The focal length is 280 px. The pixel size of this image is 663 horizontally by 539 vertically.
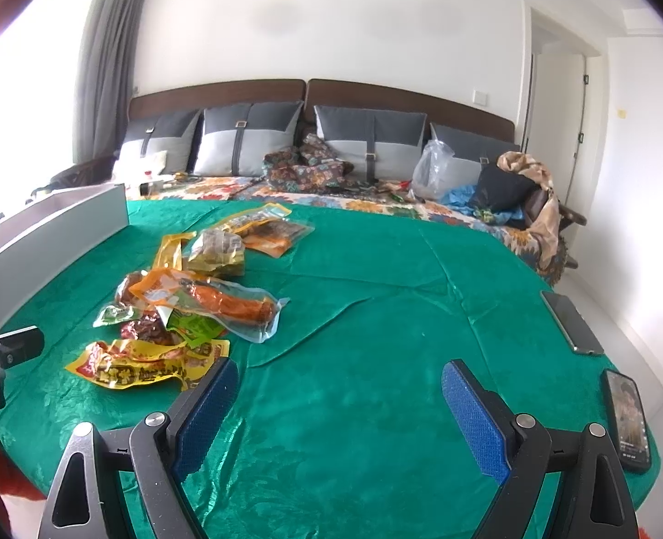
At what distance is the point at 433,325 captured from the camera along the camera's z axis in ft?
1.008

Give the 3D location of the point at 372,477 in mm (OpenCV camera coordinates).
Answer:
(27, 141, 151)

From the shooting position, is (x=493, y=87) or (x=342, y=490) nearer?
(x=342, y=490)

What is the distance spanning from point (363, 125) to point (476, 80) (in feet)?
2.707

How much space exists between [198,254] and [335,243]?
0.802 feet

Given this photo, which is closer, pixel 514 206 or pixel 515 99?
pixel 514 206

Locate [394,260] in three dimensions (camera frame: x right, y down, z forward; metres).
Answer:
(0.103, -0.015, 0.450)

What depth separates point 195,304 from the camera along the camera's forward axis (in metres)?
0.264

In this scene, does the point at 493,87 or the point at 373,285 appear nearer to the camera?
the point at 373,285

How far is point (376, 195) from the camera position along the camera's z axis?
43.28 inches

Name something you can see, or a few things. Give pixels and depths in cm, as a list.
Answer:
- yellow packet (143, 363): 20.1 cm

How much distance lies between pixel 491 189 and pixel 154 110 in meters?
1.988

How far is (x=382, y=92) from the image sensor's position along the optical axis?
1.291 meters

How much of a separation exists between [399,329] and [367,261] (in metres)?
0.162

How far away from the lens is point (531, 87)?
46.50 inches

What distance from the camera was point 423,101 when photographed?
128.7 centimetres

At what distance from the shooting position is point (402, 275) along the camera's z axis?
40.6 centimetres

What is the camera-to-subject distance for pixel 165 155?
1260 millimetres
